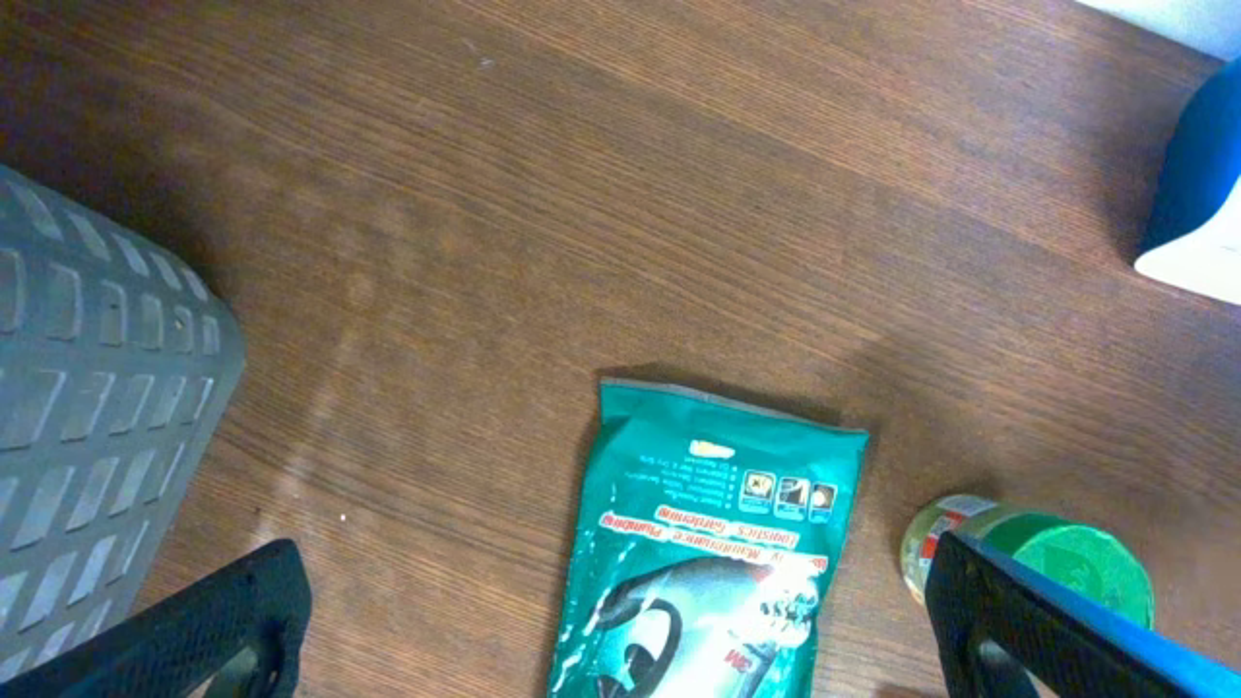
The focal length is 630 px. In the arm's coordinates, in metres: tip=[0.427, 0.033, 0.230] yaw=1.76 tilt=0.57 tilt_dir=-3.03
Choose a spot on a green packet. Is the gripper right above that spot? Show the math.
Green packet: at (722, 477)
Going straight down, the gripper lands at: (598, 464)
Error right in the picture ≈ 0.061 m
Error up in the picture ≈ -0.006 m
Picture right, in the arm's axes = (cos(yaw), sin(yaw)) = (cos(1.76), sin(1.76)) = (-0.188, 0.982)
Picture up, in the arm's axes = (-sin(yaw), cos(yaw)) = (-0.982, -0.188)
Move = error right · picture right + error up · picture up = 0.061 · (-0.188, 0.982) + (-0.006) · (-0.982, -0.188) = (-0.006, 0.061) m
Goal = tip + move = (0.427, 0.033) + (-0.006, 0.061) = (0.421, 0.094) m
Distance to move = √((-0.006)² + 0.061²) = 0.061 m
Lined up (within 0.02 m)? 0.061 ≥ 0.02, so no
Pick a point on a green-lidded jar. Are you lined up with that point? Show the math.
Green-lidded jar: at (1071, 551)
Going straight down, the gripper lands at: (598, 464)
Error right in the picture ≈ 0.194 m
Error up in the picture ≈ -0.031 m
Picture right, in the arm's axes = (cos(yaw), sin(yaw)) = (cos(1.76), sin(1.76)) = (-0.188, 0.982)
Picture up, in the arm's axes = (-sin(yaw), cos(yaw)) = (-0.982, -0.188)
Move = error right · picture right + error up · picture up = 0.194 · (-0.188, 0.982) + (-0.031) · (-0.982, -0.188) = (-0.006, 0.196) m
Goal = tip + move = (0.427, 0.033) + (-0.006, 0.196) = (0.421, 0.229) m
Distance to move = √((-0.006)² + 0.196²) = 0.196 m
Lined up (within 0.02 m)? 0.196 ≥ 0.02, so no
